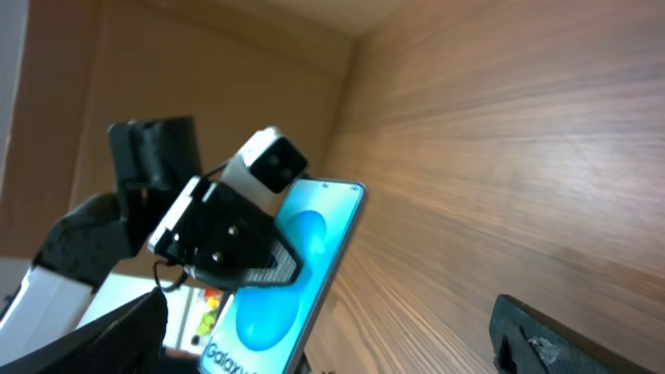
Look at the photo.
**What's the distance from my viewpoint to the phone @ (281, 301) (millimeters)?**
202 mm

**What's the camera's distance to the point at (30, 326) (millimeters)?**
283 mm

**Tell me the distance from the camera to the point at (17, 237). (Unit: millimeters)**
835 mm

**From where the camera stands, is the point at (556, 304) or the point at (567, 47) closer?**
the point at (556, 304)

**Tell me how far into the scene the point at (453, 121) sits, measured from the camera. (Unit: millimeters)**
464 mm

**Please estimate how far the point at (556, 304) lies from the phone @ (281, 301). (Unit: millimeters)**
235 mm

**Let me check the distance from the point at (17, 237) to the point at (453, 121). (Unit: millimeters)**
1045 mm

